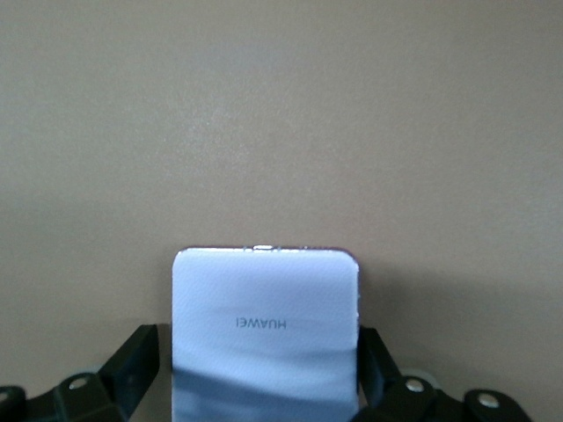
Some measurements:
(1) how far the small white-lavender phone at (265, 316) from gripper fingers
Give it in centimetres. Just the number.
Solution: 4.2
